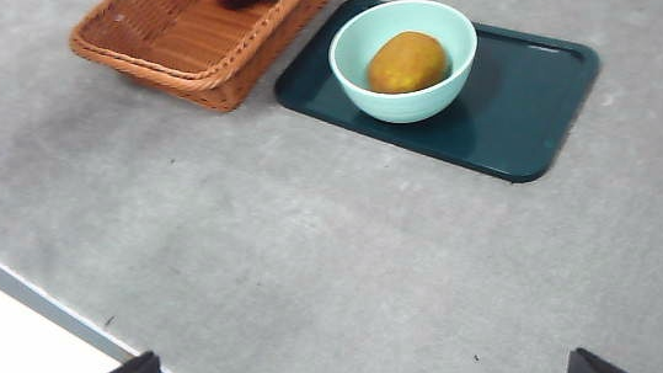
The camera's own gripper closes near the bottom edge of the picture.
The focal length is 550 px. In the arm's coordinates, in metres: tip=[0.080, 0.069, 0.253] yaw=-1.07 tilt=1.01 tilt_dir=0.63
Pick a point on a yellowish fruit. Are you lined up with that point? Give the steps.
Yellowish fruit: pixel (407, 62)
Spot straight below the gripper: below the picture
Offset right in the picture ≈ 0.002 m
Offset up in the picture ≈ 0.337 m
Picture right, in the arm's axes = (cos(yaw), sin(yaw)) = (cos(-1.07), sin(-1.07)) = (0.480, -0.877)
Picture up, in the arm's axes = (-sin(yaw), cos(yaw)) = (0.877, 0.480)
Move = offset right × picture right + offset up × picture up = 0.002 × (0.480, -0.877) + 0.337 × (0.877, 0.480) = (0.297, 0.160) m
New position = tip + move = (0.080, 0.069) + (0.297, 0.160) = (0.377, 0.229) m
Length of the move = √(0.297² + 0.160²) = 0.337 m
Lined up (within 0.02 m)? 0.337 ≥ 0.02, so no
